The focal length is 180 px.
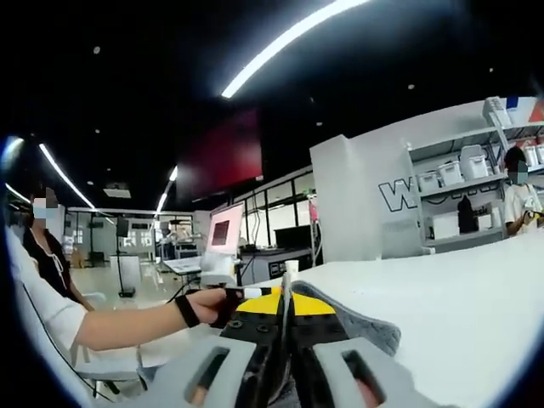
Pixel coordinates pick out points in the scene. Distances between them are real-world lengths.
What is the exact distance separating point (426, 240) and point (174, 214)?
261.16 inches

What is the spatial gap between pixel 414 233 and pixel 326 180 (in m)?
1.645

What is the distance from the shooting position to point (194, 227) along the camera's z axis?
5123 mm

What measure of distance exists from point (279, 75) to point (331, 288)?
2.264 meters

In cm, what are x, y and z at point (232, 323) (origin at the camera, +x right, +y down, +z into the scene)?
(-2.3, 5.2, 7.1)

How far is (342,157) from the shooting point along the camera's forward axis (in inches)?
107.63

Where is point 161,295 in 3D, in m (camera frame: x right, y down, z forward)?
(-2.135, 1.461, 2.412)

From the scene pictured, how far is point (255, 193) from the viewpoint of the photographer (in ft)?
16.760

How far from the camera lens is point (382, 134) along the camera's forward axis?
8.020ft

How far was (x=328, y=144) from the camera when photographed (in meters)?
2.925

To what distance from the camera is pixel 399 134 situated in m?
2.241

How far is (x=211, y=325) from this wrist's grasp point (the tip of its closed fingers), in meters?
0.231

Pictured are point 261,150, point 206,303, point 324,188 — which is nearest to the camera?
point 206,303

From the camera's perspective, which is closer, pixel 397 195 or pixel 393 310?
pixel 393 310

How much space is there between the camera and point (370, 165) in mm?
2614

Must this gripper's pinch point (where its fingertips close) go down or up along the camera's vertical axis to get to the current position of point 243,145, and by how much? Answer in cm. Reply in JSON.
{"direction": "up", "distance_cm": 33.1}

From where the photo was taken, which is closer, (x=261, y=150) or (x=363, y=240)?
(x=261, y=150)

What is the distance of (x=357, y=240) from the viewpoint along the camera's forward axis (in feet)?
8.210

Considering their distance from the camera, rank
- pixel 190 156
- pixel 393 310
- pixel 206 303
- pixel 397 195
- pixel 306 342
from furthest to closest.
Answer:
pixel 397 195 → pixel 190 156 → pixel 393 310 → pixel 206 303 → pixel 306 342

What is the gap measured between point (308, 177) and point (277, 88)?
7.419 feet

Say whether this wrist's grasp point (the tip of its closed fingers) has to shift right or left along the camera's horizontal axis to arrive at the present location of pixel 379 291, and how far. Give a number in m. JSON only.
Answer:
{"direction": "right", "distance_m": 0.291}

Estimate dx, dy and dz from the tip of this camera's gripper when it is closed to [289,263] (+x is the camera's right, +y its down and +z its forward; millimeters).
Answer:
(28, 202, 755)

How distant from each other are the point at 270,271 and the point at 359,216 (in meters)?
1.507

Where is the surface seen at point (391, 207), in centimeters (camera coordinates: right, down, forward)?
(167.3, -7.8, 238.4)

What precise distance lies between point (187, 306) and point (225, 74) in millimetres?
2321

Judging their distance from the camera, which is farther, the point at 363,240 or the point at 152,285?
the point at 152,285

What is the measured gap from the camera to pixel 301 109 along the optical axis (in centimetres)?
233.9
